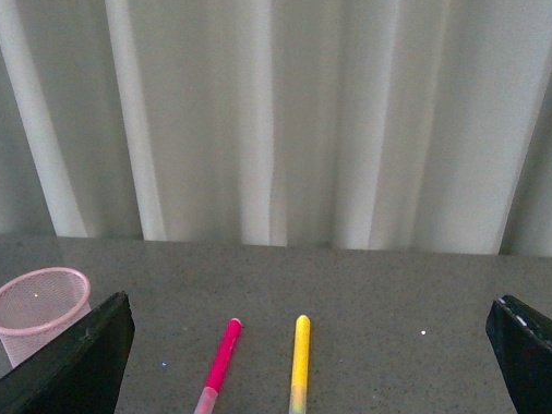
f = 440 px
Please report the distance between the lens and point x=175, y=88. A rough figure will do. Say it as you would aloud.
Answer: Five hundred fifty-seven millimetres
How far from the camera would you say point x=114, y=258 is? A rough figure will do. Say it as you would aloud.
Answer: Six hundred eighteen millimetres
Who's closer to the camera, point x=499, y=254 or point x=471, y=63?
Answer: Point x=471, y=63
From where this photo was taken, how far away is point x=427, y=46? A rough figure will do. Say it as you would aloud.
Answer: Five hundred twenty-two millimetres
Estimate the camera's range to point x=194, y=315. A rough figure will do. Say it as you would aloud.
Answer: Five hundred sixteen millimetres
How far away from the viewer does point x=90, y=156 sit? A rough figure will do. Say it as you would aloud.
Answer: Six hundred thirty millimetres
